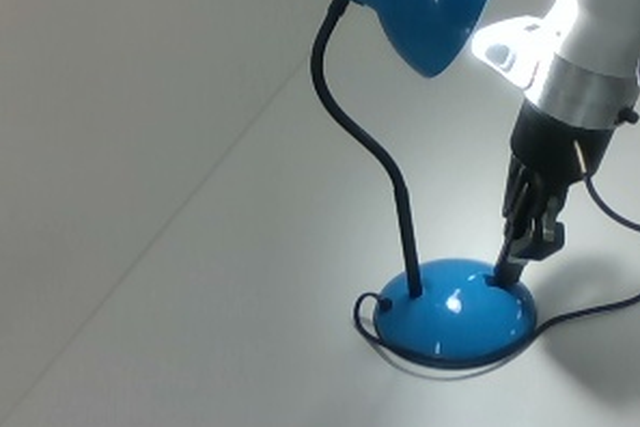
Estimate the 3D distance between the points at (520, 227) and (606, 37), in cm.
19.4
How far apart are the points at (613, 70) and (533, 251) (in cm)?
16.8
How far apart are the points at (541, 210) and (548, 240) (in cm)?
2.4
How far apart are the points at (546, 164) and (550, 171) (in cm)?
0.6
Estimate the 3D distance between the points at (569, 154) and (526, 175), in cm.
7.3
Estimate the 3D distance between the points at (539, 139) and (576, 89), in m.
0.058
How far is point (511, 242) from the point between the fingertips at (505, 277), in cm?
5.1
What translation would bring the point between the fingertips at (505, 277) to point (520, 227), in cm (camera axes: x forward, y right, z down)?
-5.4, 0.6, -4.1
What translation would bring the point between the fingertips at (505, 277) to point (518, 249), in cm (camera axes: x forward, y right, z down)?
-6.7, 0.3, -2.4
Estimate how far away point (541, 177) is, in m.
1.015
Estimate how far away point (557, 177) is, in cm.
101.2
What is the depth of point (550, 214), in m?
1.026
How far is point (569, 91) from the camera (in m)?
0.961
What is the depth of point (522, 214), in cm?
105.8
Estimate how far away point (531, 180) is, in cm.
105.3
